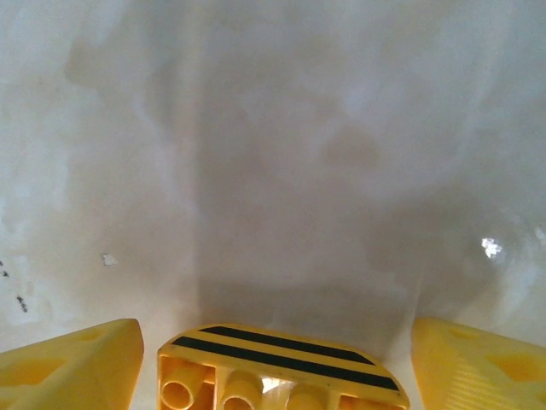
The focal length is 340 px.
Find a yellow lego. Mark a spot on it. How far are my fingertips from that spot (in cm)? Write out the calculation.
Where the fingertips would meet: pixel (275, 335), depth: about 9.3 cm
Yellow lego: pixel (215, 366), depth: about 8.3 cm
Forward = object depth - fingertip depth = 8.3 - 9.3 = -1.0 cm
Right of the fingertips: about -1.5 cm
Down from the fingertips: about 0.4 cm
Total distance = sqrt(forward^2 + right^2 + down^2) = sqrt((-1.0)^2 + (-1.5)^2 + 0.4^2) = 1.8 cm
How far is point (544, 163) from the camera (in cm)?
7.8
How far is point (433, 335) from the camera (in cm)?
8.1
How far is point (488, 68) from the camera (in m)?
0.076
